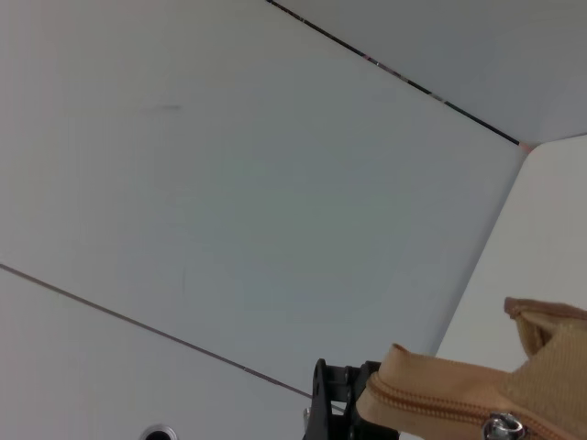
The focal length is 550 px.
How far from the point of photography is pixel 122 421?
623mm

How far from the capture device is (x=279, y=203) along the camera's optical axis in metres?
0.656

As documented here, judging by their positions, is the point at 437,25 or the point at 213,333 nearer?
the point at 437,25

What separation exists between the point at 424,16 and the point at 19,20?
0.423 metres

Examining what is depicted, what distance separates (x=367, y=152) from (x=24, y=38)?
0.400 meters

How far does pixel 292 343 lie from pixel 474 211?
284 millimetres

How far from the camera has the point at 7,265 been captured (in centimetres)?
59.8

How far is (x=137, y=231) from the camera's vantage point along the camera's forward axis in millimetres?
623

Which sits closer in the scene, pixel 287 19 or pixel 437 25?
pixel 437 25

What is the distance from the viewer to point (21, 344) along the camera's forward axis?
1.972ft

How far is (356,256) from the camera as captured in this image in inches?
26.67

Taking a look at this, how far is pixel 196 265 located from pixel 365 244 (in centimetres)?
20.4

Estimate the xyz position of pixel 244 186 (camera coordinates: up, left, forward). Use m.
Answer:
(0.041, 0.065, 0.648)

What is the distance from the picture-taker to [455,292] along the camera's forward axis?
706 millimetres

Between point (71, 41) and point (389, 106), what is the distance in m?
0.369

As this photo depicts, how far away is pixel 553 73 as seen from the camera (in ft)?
1.780

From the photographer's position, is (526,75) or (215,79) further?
(215,79)

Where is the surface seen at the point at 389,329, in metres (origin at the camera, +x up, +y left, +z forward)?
(-0.134, -0.111, 0.689)

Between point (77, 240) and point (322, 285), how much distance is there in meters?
0.282

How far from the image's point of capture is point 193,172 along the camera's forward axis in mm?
635

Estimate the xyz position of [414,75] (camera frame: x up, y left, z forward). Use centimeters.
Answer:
(17.4, -13.6, 66.6)
